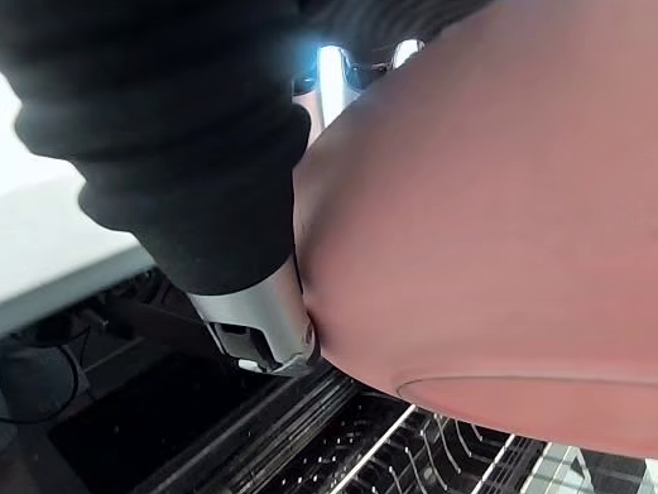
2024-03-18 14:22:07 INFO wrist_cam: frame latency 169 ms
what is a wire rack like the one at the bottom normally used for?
It's normally used to hold items up and apart so that air or water can get around them.
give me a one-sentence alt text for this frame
Wrist-camera view of a black-sleeved gripper with a metal tip beside a pink bowl-like object, above a wire rack.
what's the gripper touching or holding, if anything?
It's up against a smooth pink rounded item that looks like a bowl.
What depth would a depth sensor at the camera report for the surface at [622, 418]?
~121 mm
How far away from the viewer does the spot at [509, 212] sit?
~52 mm
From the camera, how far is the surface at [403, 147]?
~63 mm
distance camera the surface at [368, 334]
~82 mm
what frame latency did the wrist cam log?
169 ms
